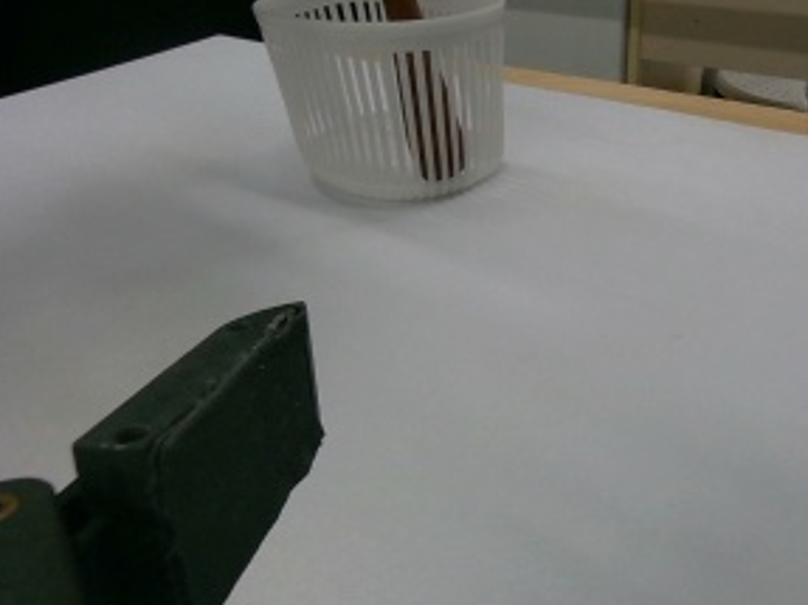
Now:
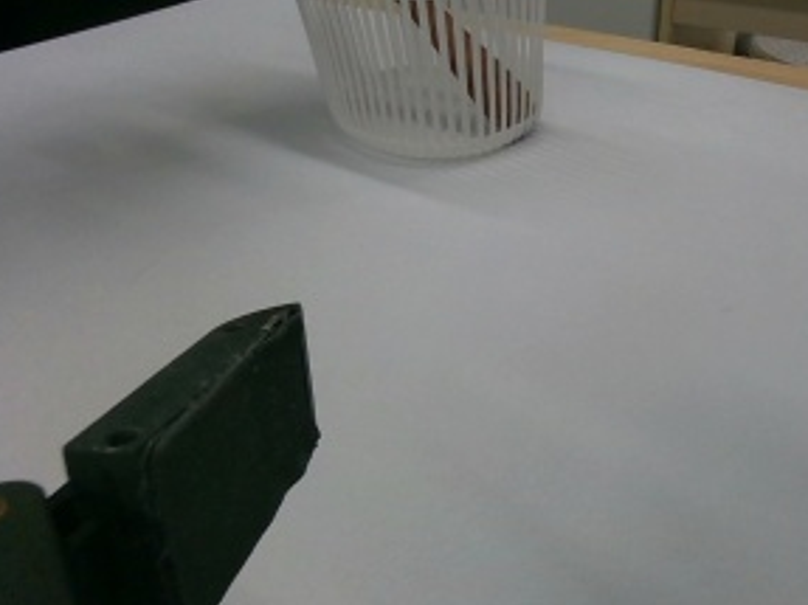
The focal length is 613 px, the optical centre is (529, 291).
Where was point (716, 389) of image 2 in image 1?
[664, 413]
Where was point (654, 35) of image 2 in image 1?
[623, 72]
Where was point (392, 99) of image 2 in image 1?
[360, 145]
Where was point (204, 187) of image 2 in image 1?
[178, 231]
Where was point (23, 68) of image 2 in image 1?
[1, 118]
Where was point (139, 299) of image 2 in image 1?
[113, 342]
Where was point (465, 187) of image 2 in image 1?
[432, 226]
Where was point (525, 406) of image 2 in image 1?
[484, 435]
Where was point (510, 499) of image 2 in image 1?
[469, 523]
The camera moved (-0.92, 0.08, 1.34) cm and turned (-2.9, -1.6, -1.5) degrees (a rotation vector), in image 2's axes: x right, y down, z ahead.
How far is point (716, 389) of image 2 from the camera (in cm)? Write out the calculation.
In image 1: (664, 413)
Lens distortion: small
Corrected for the turn = (664, 413) rotated by (2.9, 1.6, 1.5) degrees = (678, 385)
Disparity in x = 678 − 716 = -38 px
Pixels from centre = 678 − 529 = 149 px
Depth = (focal length × move right − pixels from centre × move ahead) / disparity = (613 × (-0.92) − 149 × 1.34) / (-38) = (-563.96 − 199.66) / (-38) = -763.62 / (-38) = 20.1 cm
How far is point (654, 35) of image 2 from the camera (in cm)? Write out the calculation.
In image 1: (623, 72)
Lens distortion: small
Corrected for the turn = (623, 72) rotated by (2.9, 1.6, 1.5) degrees = (649, 38)
Disparity in x = 649 − 654 = -5 px, too small to triangulate
Depth ≈ 145.3 cm
